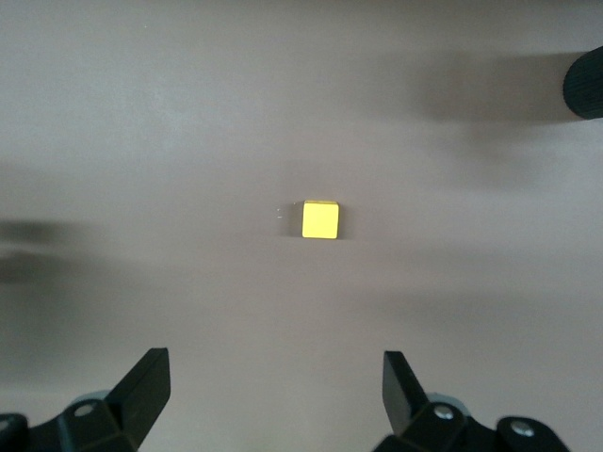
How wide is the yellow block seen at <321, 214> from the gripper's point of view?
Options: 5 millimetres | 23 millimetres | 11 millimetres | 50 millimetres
50 millimetres
